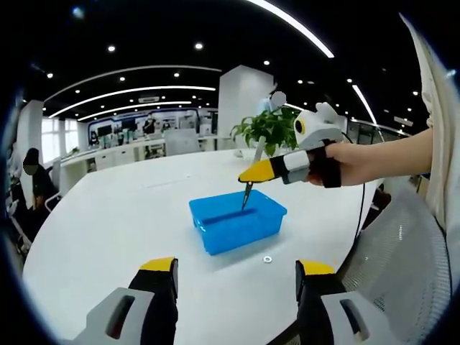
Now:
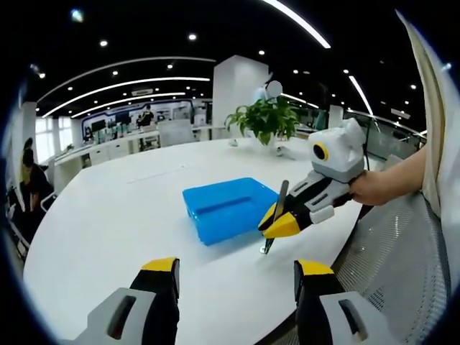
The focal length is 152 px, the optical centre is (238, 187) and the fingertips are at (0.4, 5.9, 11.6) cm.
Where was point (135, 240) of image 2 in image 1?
[140, 247]
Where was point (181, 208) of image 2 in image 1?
[187, 218]
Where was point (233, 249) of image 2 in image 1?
[237, 259]
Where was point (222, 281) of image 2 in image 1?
[226, 289]
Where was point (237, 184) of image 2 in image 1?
[242, 196]
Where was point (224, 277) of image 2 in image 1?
[229, 285]
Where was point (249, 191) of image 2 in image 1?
[254, 203]
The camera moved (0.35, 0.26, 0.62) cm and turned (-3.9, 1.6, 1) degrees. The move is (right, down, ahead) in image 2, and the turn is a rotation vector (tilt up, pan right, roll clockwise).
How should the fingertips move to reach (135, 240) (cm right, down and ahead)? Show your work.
In image 1: (140, 247)
Lens distortion: too large to triangulate
Estimated depth ≈ 22.5 cm
Right of the camera ≈ -19.4 cm
Down from the camera ≈ 10.0 cm
Offset = (right, down, depth) − fingertips = (-19.4, 10.0, 22.5) − (0.4, 5.9, 11.6) = (-19.8, 4.1, 10.9) cm
If I closed now, would that point be between the fingertips? no
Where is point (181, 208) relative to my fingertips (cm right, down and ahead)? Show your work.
In image 1: (187, 218)
Lens distortion: small
With the camera's turn undone = (187, 218) rotated by (3.9, -1.6, -1) degrees = (183, 209)
Shift in x = 183 − 181 = 2 px, too small to triangulate
Estimated depth ≈ 33.0 cm
Right of the camera ≈ -13.1 cm
Down from the camera ≈ 5.0 cm
Offset = (right, down, depth) − fingertips = (-13.1, 5.0, 33.0) − (0.4, 5.9, 11.6) = (-13.5, -0.9, 21.4) cm
If I closed now, would that point be between the fingertips? no
